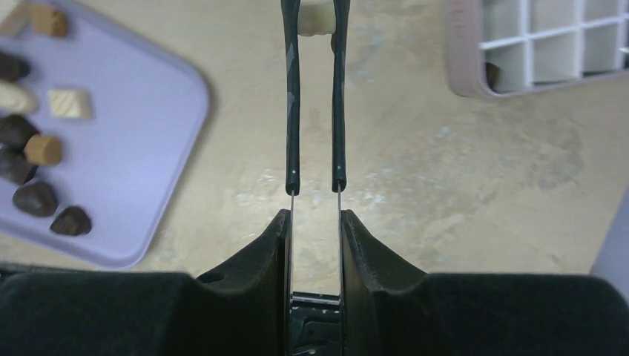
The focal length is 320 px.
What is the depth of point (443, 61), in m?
0.316
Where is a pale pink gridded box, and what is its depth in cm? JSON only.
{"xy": [529, 46], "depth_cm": 27.1}
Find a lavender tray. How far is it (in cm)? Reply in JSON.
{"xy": [127, 147], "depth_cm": 30.3}
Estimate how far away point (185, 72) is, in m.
0.290
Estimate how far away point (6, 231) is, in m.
0.304
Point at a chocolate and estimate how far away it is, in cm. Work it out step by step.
Position in the image: (35, 202)
Endpoints: (30, 185), (40, 217)
Span in pixels = √((40 - 30)² + (217 - 185)²) = 34 px
Actual span ≈ 3.0 cm
Depth = focal length · actual span / span in pixels = 320 · 3.0 / 34 = 28.2 cm
